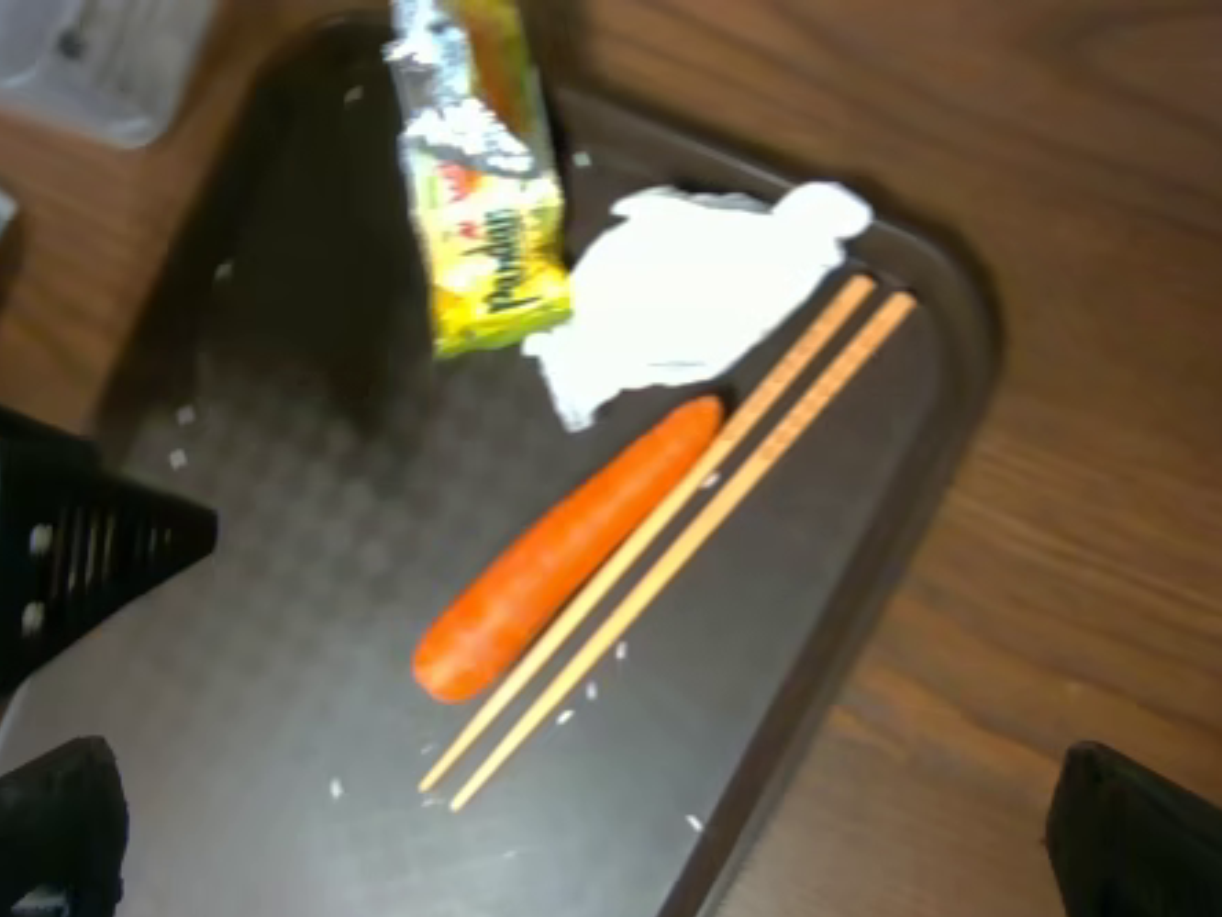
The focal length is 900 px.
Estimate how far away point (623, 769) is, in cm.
31.6
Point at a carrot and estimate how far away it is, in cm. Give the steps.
Pixel: (488, 623)
Edge pixels: (427, 688), (715, 400)
Size in pixels = sqrt((715 - 427)^2 + (688 - 400)^2) = 407 px
Actual size: about 14.0 cm
Depth = focal length * actual size / size in pixels = 900 * 14.0 / 407 = 31.0 cm
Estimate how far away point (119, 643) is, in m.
0.364
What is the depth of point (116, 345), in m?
0.376
